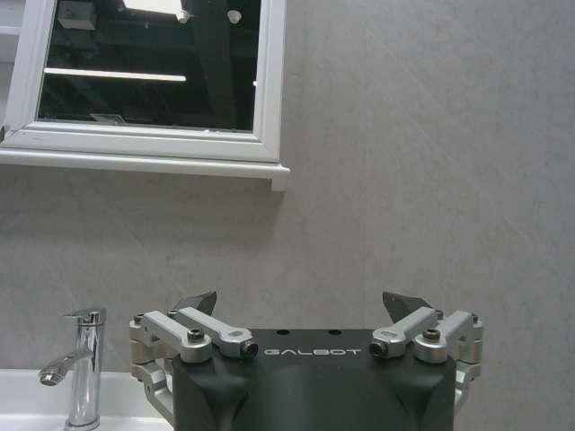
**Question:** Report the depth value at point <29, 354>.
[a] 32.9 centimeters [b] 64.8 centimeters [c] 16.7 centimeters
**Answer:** b

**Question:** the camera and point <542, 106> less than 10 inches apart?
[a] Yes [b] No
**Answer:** b

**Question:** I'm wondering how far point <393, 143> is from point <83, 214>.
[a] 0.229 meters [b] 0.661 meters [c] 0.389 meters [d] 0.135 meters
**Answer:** b

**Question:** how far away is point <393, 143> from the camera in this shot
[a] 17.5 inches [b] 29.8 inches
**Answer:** b

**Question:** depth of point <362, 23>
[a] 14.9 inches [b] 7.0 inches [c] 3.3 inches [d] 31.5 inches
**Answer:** d

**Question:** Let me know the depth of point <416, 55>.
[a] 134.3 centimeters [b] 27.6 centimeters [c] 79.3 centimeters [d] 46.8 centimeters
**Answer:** c

